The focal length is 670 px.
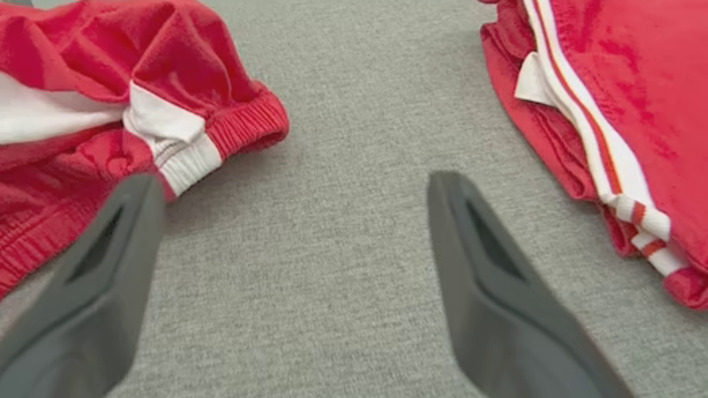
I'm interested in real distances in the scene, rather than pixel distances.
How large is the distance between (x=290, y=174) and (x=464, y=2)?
186 mm

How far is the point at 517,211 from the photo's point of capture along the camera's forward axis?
9.96 inches

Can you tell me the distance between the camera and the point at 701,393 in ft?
0.670

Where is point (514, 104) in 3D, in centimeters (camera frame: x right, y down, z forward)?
(6.9, -4.1, 29.8)

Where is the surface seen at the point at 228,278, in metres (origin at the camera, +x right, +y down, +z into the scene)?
(-0.043, 0.028, 0.229)

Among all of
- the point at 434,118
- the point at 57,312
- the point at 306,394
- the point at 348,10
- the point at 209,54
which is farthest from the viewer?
the point at 348,10

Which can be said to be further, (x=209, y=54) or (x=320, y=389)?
(x=209, y=54)

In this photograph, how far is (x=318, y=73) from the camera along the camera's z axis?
32.9 cm

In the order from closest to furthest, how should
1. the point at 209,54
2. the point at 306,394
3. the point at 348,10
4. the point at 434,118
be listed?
the point at 306,394 < the point at 209,54 < the point at 434,118 < the point at 348,10

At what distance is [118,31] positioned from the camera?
0.233 metres

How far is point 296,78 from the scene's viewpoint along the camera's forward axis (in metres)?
0.325

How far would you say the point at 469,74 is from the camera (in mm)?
324

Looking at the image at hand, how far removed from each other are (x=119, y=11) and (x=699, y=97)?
0.733 ft

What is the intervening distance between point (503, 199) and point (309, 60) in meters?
0.133

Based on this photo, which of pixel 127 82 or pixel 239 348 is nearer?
pixel 239 348

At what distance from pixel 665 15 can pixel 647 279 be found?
142mm

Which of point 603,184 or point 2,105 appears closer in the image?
point 2,105

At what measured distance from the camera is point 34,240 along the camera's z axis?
0.223m

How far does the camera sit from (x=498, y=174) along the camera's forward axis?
0.268m

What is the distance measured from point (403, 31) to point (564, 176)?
0.457 feet

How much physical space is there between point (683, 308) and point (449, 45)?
0.176 meters

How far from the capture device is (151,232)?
97mm

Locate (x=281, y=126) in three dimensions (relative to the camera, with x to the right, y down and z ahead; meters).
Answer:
(-0.028, -0.028, 0.253)
